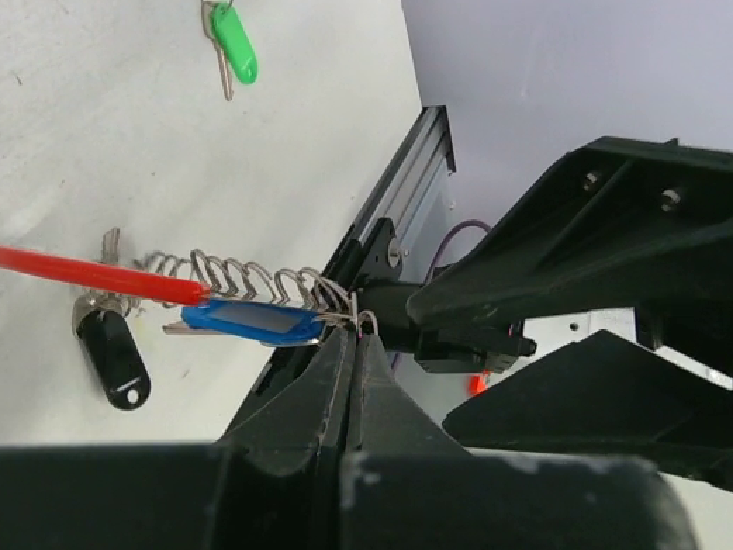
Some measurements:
The camera is separated from the spot at (287, 218) by 393 mm.
The camera is separated from the black key at (111, 355) by 251 mm.
The estimated depth of the blue key at (249, 322) from the camera is 175 mm.
